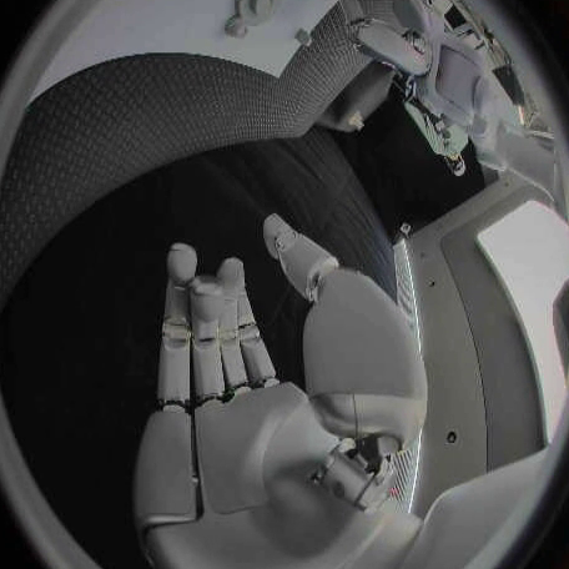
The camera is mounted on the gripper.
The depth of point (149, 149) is 157mm.
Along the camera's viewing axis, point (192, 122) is 188mm out.
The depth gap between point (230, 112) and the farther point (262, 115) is 81mm.
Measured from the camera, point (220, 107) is 207mm away.
